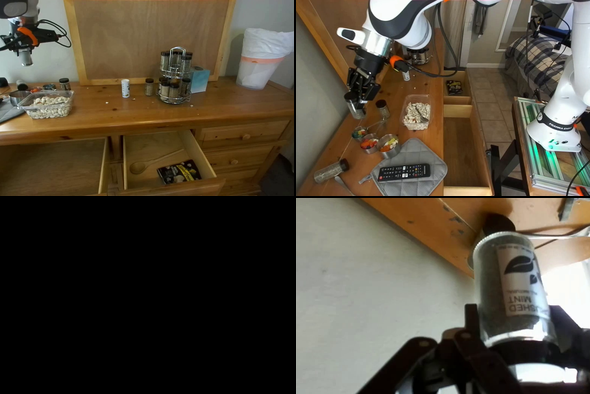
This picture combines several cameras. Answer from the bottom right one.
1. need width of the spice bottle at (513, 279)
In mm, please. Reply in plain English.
From the image, the width of the spice bottle at (513, 279) is estimated at 37 mm.
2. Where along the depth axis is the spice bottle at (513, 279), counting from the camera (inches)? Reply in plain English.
In this image, the depth of the spice bottle at (513, 279) is roughly 5.8 in.
